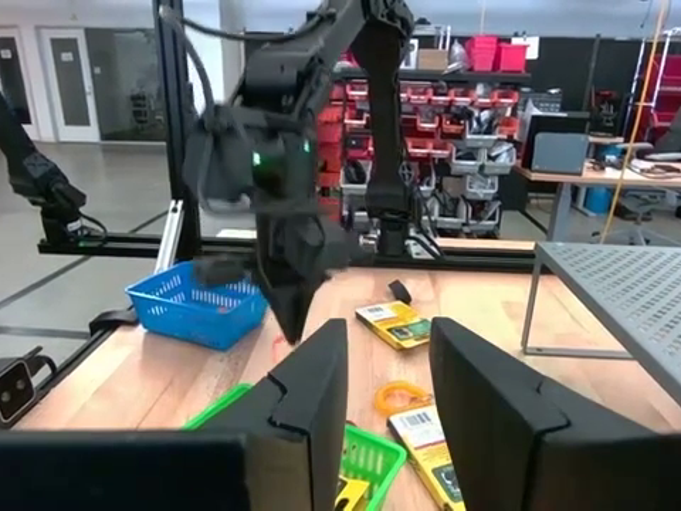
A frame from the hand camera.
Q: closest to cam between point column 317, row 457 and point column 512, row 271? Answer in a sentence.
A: Out of point column 317, row 457 and point column 512, row 271, closest to the camera is point column 317, row 457.
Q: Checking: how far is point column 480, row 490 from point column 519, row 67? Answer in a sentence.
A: The Euclidean distance from point column 480, row 490 to point column 519, row 67 measures 2.466 metres.
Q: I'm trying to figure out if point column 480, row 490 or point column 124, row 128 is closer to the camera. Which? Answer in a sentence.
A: Checking point column 480, row 490 against point column 124, row 128, the one with less depth is point column 480, row 490.
